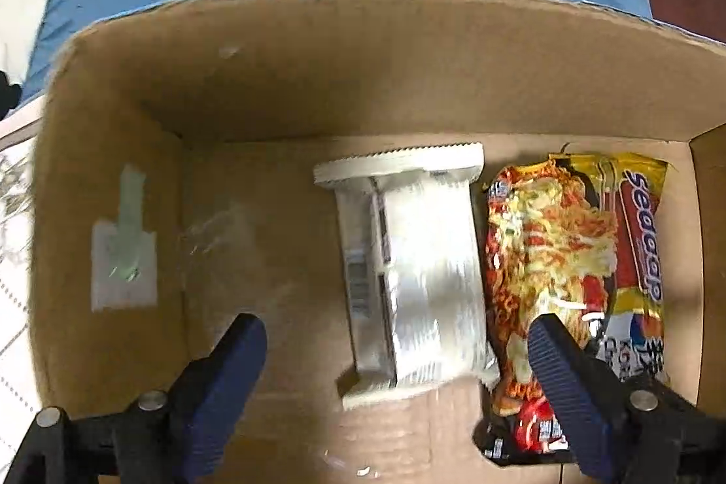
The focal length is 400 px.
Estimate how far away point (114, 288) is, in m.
0.115
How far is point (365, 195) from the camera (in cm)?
16.8
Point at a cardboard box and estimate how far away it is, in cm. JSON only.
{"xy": [222, 96], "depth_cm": 13.8}
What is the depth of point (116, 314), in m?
0.114
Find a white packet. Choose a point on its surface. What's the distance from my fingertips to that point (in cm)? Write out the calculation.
Where the fingertips would meet: pixel (394, 313), depth ≈ 13.1 cm
White packet: pixel (404, 205), depth ≈ 16.5 cm
Forward = object depth - fingertip depth = 16.5 - 13.1 = 3.4 cm
Right of the fingertips ≈ 0.4 cm
Down from the fingertips ≈ -3.6 cm
Total distance = √(forward² + right² + down²) = √(3.4² + 0.4² + (-3.6)²) = 5.0 cm
